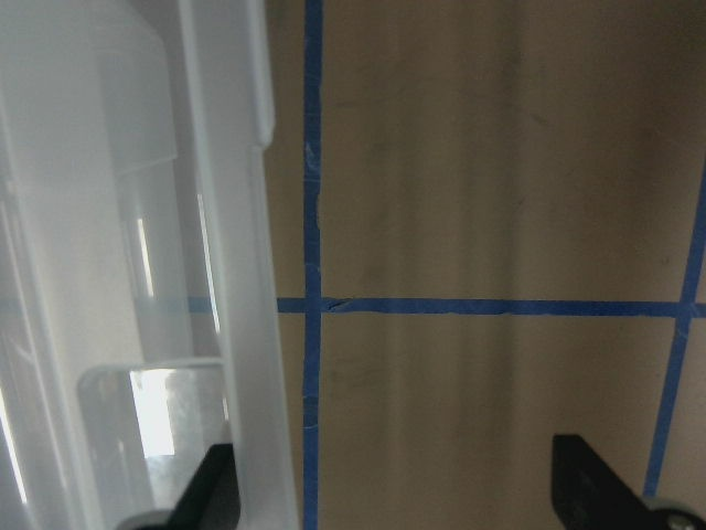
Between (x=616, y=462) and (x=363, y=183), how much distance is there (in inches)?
10.10

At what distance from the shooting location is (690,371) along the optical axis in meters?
0.334

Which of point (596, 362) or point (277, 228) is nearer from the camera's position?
point (277, 228)

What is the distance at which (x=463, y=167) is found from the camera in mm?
299

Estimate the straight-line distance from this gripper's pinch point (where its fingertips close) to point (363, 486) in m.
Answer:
0.211

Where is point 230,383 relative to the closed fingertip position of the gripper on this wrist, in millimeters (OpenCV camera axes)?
(-46, -25, -20)

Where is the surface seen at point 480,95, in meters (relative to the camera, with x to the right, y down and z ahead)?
(0.071, -0.096, 0.290)

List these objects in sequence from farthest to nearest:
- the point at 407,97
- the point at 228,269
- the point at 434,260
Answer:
the point at 434,260 → the point at 407,97 → the point at 228,269

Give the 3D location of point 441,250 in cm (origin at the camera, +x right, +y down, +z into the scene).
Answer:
(5.2, -0.9, 31.1)

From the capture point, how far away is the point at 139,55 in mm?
276

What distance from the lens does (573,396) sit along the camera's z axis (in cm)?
33.7

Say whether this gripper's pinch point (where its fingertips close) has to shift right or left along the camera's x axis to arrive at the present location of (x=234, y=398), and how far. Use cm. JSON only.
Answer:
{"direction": "left", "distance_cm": 4.5}

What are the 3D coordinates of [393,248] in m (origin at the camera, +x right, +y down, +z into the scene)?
(0.023, -0.010, 0.310)

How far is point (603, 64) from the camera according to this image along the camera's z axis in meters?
0.287

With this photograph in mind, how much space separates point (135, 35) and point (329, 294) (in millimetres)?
178

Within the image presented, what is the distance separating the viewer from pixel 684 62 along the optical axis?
28.8 cm

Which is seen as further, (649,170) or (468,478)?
(468,478)

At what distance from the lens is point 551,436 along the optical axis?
344mm

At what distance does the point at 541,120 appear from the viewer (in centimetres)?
29.4

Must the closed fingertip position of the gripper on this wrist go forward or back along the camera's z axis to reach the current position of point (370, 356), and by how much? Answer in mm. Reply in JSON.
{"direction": "forward", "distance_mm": 166}

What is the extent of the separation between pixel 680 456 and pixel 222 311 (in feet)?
1.157

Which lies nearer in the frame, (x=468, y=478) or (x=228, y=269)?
(x=228, y=269)

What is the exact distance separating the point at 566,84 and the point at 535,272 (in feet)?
0.360

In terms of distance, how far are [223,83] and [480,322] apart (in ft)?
0.743

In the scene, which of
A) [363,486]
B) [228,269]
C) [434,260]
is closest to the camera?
[228,269]

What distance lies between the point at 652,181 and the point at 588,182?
3.8 centimetres

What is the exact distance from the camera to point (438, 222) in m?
0.306
